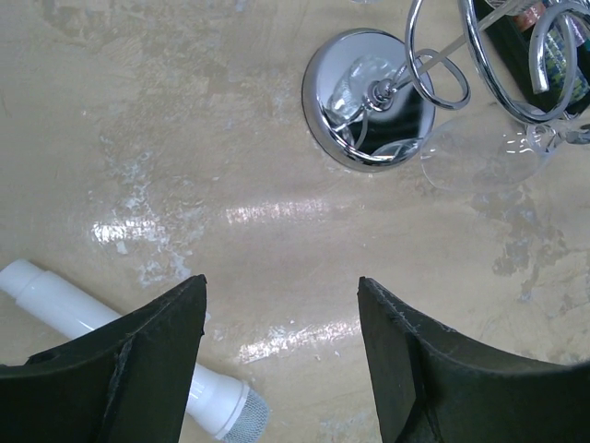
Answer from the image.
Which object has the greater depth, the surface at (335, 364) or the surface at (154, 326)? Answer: the surface at (335, 364)
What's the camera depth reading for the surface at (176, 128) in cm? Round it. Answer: 32 cm
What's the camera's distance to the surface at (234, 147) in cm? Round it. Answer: 34 cm
